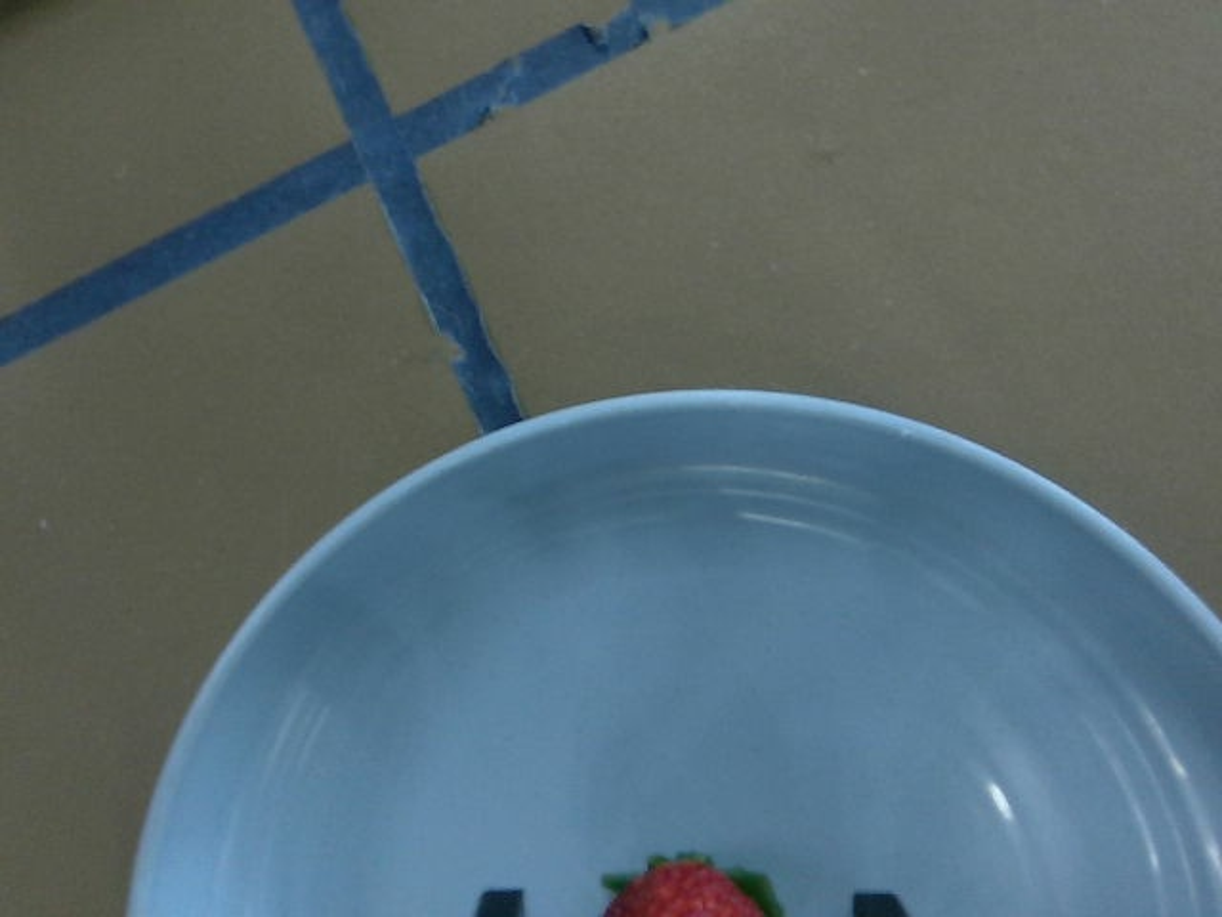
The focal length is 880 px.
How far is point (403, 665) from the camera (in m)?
0.163
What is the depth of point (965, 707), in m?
0.155
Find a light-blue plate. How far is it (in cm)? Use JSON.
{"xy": [795, 639], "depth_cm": 15.9}
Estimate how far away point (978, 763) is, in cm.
15.5
